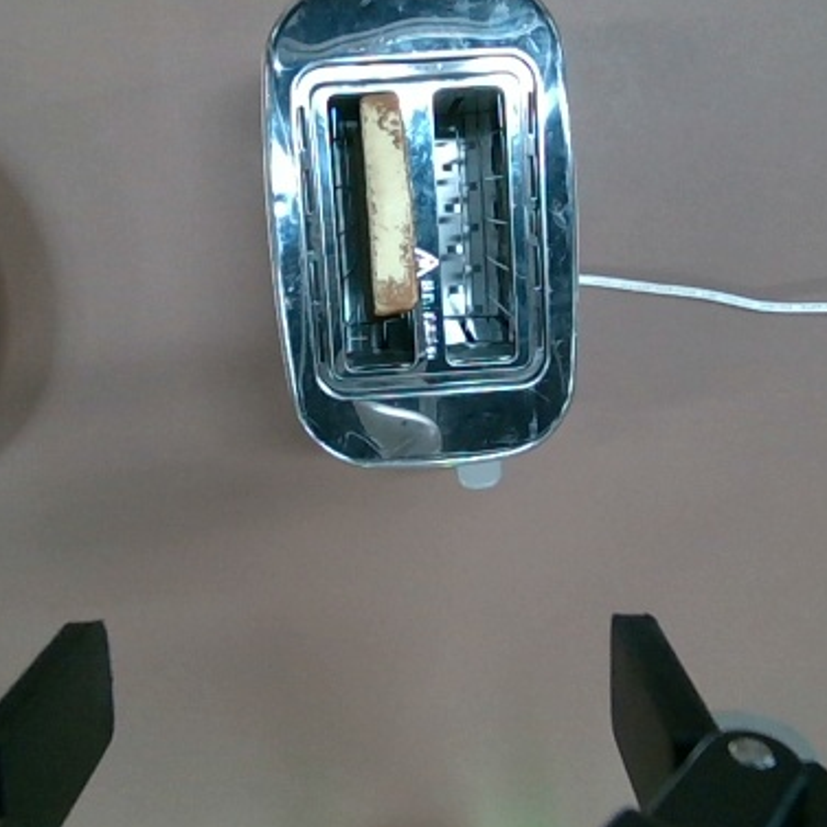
What's the forward offset of the toaster at column 420, row 161 from the fingertips along the tool axis? A rough figure will do. Answer: Approximately 27 cm
Is the toaster at column 420, row 161 located on the left relative to the gripper in this image? (Y/N) Answer: N
